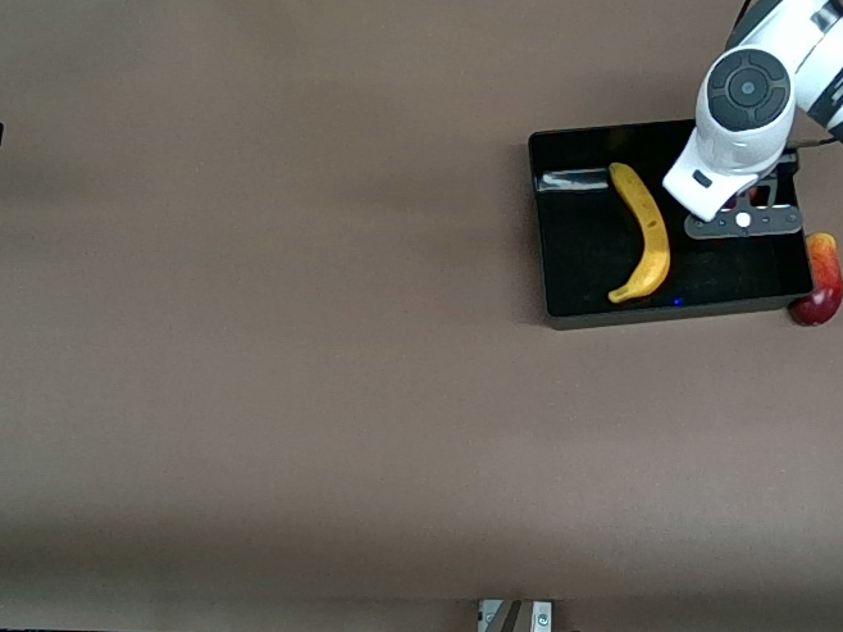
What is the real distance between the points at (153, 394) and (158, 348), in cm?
5.9
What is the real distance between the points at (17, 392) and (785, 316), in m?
0.978
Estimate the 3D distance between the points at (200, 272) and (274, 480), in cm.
29.1
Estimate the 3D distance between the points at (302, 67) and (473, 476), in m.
0.621
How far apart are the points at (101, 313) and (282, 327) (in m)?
0.234
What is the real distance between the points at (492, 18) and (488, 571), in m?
0.751
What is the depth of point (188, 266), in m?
1.102
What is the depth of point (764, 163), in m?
0.804
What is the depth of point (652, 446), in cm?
102.9
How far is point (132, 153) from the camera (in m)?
1.156
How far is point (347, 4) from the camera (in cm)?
123.1
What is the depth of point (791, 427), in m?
1.033
